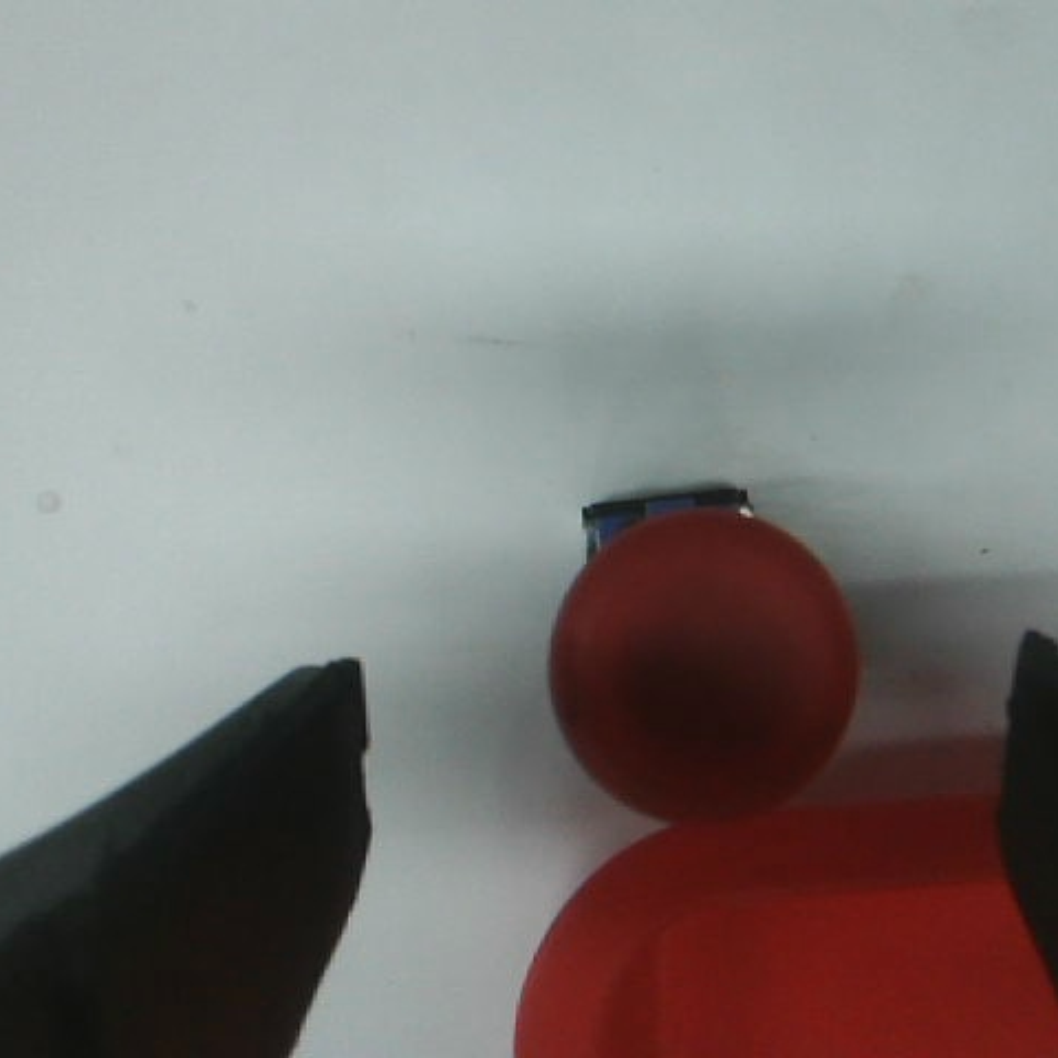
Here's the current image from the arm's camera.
### i need the depth for the red button
(a) 13.5 centimeters
(b) 23.1 centimeters
a

### Let's figure out how wide the red button is.
(a) 6.0 centimeters
(b) 3.9 centimeters
(c) 2.5 centimeters
(d) 9.3 centimeters
b

